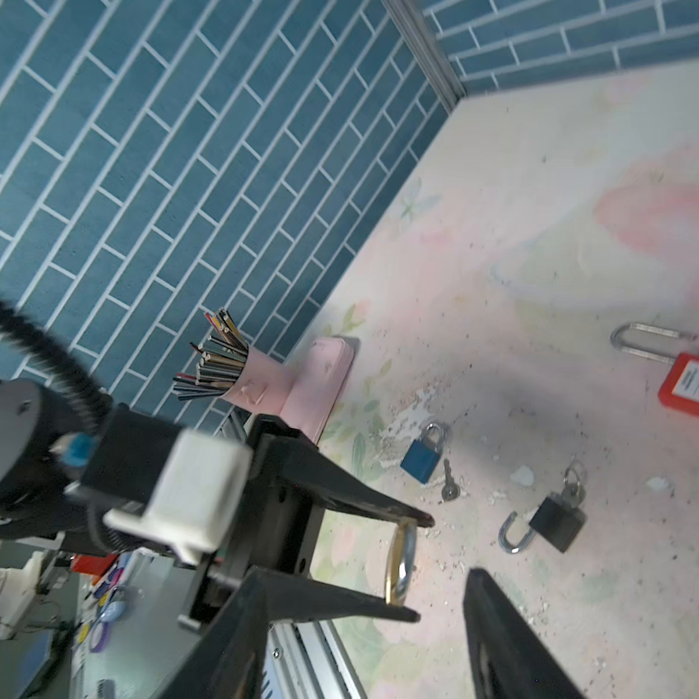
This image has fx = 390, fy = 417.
1. If I nudge the black padlock at (555, 520) away from the loose key at (449, 484), which way does it travel in the photo, right or left?
Options: left | right
right
2. Once the picture is given a quarter turn to the left, is the blue padlock at (423, 453) positioned lower or higher than the black padlock at (555, 520)?
Options: lower | higher
lower
